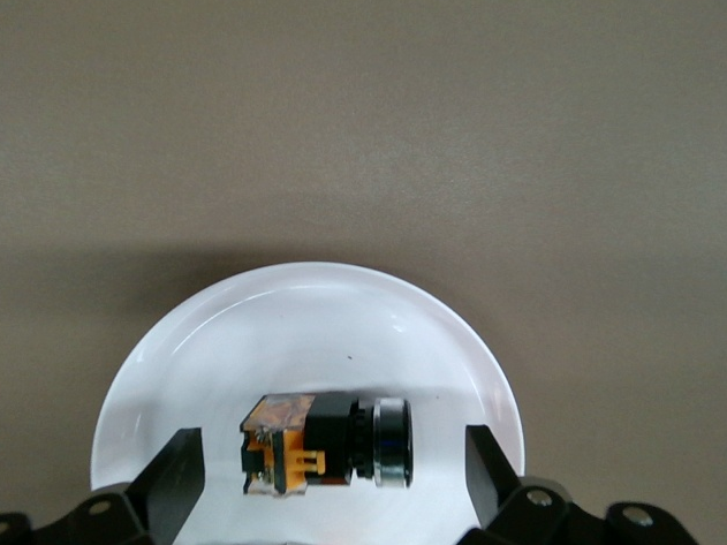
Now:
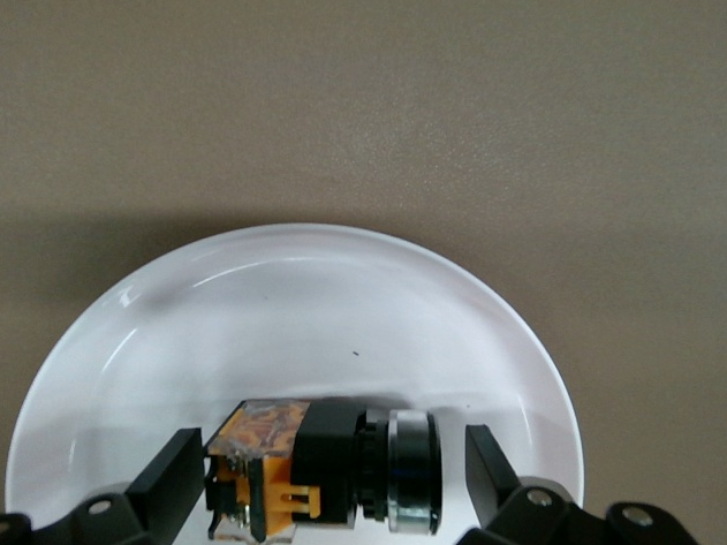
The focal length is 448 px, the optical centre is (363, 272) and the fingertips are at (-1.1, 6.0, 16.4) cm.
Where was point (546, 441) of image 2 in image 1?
[496, 421]
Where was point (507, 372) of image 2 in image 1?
[465, 370]
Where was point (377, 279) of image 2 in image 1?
[365, 301]
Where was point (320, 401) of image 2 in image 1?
[323, 394]
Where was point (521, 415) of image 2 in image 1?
[478, 403]
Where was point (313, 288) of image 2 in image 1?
[317, 309]
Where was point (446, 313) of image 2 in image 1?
[418, 326]
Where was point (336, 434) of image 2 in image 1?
[335, 415]
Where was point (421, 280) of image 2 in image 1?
[399, 302]
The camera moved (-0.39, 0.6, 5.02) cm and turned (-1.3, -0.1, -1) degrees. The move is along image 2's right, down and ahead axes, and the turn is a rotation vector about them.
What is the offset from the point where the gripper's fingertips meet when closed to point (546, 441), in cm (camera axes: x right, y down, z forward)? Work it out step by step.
Same point in image 1: (496, 421)
Lens distortion: small
With the camera's turn undone = (496, 421) rotated by (1.3, 0.1, 1) degrees = (493, 412)
Shift in x = 493 - 546 = -53 px
Pixels from centre = 493 - 363 = 130 px
Depth = (focal length * move right - pixels from centre * move ahead) / shift = (448 * (-0.39) - 130 * 5.02) / (-53) = (-174.72 - 652.6) / (-53) = -827.32 / (-53) = 15.6 cm
Right of the camera ≈ 6.5 cm
Down from the camera ≈ 6.0 cm
From the fingertips = (right, down, depth) - fingertips = (6.5, 6.0, 15.6) - (-1.1, 6.0, 16.4) = (7.6, 0.0, -0.8) cm
Between the fingers? no
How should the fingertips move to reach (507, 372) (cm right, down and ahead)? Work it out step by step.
Same point in image 1: (465, 370)
Lens distortion: small
With the camera's turn undone = (465, 370) rotated by (1.3, 0.1, 1) degrees = (464, 361)
Shift in x = 464 - 507 = -43 px
Pixels from centre = 464 - 363 = 101 px
Depth = (focal length * move right - pixels from centre * move ahead) / shift = (448 * (-0.39) - 101 * 5.02) / (-43) = (-174.72 - 507.02) / (-43) = -681.74 / (-43) = 15.9 cm
Right of the camera = (x - centre x) * depth / focal length = (507 - 363) * 15.9 / 448 = 5.1 cm
Down from the camera = (y - centre y) * depth / focal length = (372 - 272) * 15.9 / 448 = 3.5 cm
From the fingertips = (right, down, depth) - fingertips = (5.1, 3.5, 15.9) - (-1.1, 6.0, 16.4) = (6.2, -2.5, -0.5) cm
Between the fingers? no
